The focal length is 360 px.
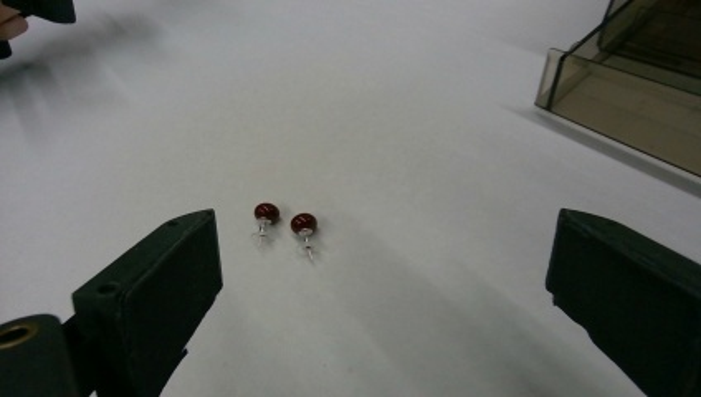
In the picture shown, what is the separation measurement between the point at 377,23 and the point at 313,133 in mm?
110

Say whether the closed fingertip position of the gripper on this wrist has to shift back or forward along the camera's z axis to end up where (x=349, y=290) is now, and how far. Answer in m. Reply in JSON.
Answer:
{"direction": "forward", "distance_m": 0.027}

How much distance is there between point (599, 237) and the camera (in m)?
0.07

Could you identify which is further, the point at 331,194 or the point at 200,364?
the point at 331,194

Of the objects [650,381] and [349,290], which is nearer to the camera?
[650,381]

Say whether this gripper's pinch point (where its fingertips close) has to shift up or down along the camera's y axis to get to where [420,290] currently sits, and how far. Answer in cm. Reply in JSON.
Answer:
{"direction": "down", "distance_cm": 2.6}

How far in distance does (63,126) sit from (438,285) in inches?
11.11

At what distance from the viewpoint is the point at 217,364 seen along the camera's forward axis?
0.13 m

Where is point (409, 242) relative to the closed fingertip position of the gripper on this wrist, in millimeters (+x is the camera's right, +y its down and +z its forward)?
(15, 9, 34)

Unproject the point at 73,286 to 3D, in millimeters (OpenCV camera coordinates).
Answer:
(-130, 41, 167)

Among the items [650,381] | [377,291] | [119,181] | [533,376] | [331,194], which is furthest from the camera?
[119,181]

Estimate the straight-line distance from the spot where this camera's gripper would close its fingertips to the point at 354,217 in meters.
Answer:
0.05

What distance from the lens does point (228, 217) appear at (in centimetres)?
17.4

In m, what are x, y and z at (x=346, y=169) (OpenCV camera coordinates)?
(-0.001, -0.015, 0.177)

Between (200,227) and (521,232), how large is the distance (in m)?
0.12

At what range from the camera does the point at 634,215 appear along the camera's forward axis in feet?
0.44

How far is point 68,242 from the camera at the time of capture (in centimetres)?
18.6

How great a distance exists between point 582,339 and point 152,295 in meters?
0.12

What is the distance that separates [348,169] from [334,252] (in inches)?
1.78

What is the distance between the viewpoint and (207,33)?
29.8cm

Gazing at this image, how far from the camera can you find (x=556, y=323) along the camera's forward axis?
118 millimetres

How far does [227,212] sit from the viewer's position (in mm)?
176

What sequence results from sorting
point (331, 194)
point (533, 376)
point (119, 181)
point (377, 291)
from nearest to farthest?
point (533, 376)
point (377, 291)
point (331, 194)
point (119, 181)

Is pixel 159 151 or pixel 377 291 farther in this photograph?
pixel 159 151

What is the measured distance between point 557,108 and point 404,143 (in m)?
0.07

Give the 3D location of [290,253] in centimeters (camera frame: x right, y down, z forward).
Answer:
(-2.5, 2.3, 15.4)

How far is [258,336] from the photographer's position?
0.14 meters
